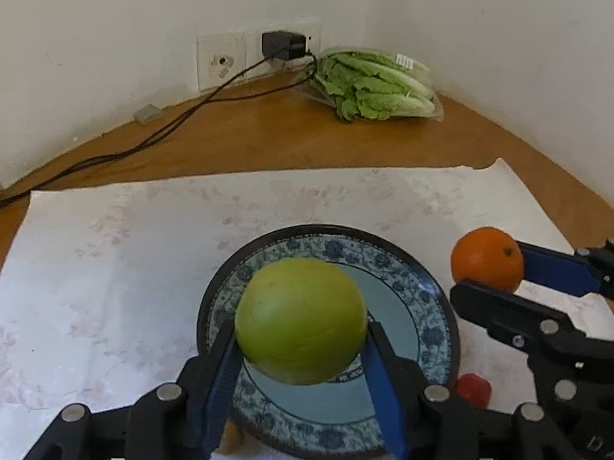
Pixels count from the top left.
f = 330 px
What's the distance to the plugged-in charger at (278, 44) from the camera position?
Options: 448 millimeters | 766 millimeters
448 millimeters
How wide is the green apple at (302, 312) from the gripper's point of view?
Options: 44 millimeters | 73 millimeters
44 millimeters
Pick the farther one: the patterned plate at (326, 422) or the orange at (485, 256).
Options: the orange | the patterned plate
the patterned plate
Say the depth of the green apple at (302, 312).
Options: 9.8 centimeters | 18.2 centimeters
9.8 centimeters
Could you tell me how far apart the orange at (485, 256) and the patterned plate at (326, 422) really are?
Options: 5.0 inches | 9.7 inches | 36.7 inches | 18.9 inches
5.0 inches
